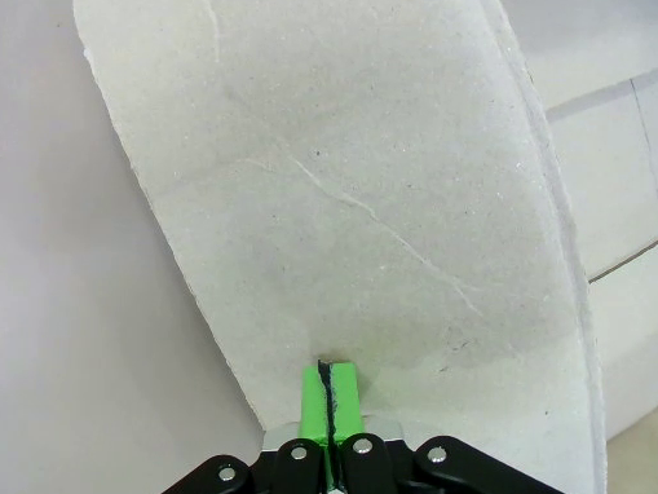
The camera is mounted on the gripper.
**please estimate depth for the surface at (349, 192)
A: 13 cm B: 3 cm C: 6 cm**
A

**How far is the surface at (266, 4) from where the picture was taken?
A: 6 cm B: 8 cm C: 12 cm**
C

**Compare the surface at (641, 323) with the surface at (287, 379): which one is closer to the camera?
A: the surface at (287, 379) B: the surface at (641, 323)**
A

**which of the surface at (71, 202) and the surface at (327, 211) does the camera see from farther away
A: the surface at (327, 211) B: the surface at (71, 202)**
B

